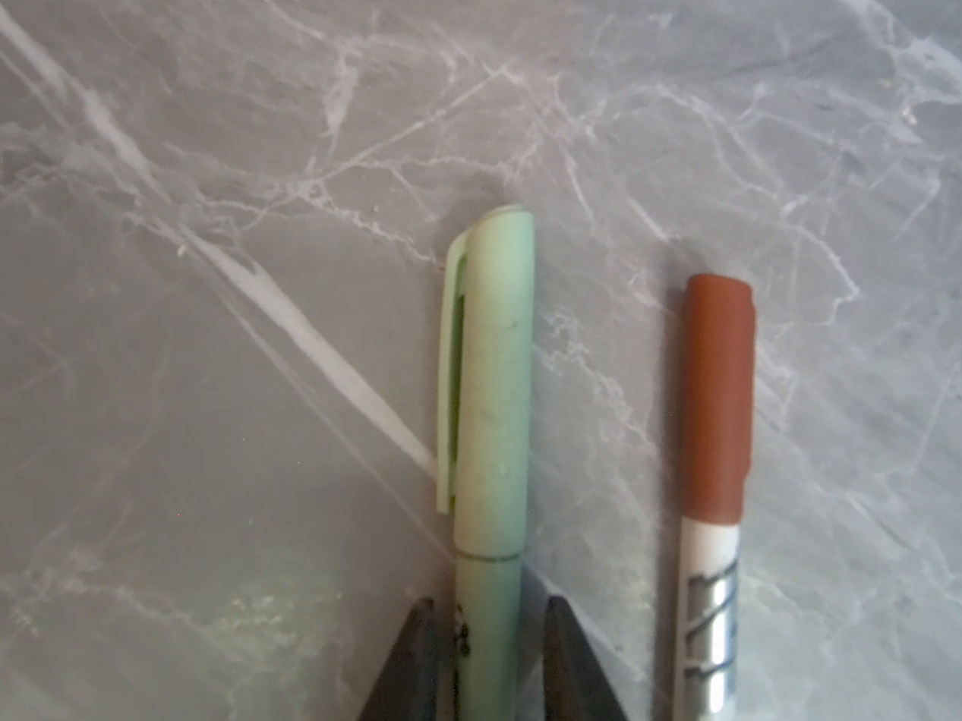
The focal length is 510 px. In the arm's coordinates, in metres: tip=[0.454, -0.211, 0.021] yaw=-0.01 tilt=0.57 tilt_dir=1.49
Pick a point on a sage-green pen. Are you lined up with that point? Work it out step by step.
Sage-green pen: pixel (484, 678)
Spot straight below the gripper: (495, 625)
Offset right in the image ≈ -0.002 m
Offset up in the image ≈ -0.005 m
Image right, in the arm's axes = (cos(yaw), sin(yaw)) = (cos(-0.01), sin(-0.01)) = (1.000, -0.010)
Image up, in the arm's axes = (-sin(yaw), cos(yaw)) = (0.010, 1.000)
Move = offset right · image right + offset up · image up = -0.002 · (1.000, -0.010) + (-0.005) · (0.010, 1.000) = (-0.002, -0.005) m
New position = tip + move = (0.454, -0.211) + (-0.002, -0.005) = (0.452, -0.216) m
Length of the move = √((-0.002)² + (-0.005)²) = 0.005 m
Lined up (within 0.02 m)? 0.005 < 0.02, so yes
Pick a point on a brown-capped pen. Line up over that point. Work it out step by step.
Brown-capped pen: pixel (715, 404)
Spot straight below the gripper: (495, 625)
Offset right in the image ≈ 0.040 m
Offset up in the image ≈ 0.038 m
Image right, in the arm's axes = (cos(yaw), sin(yaw)) = (cos(-0.01), sin(-0.01)) = (1.000, -0.010)
Image up, in the arm's axes = (-sin(yaw), cos(yaw)) = (0.010, 1.000)
Move = offset right · image right + offset up · image up = 0.040 · (1.000, -0.010) + 0.038 · (0.010, 1.000) = (0.040, 0.038) m
New position = tip + move = (0.454, -0.211) + (0.040, 0.038) = (0.494, -0.173) m
Length of the move = √(0.040² + 0.038²) = 0.055 m
Lined up already (within 0.02 m)? 0.055 ≥ 0.02, so no
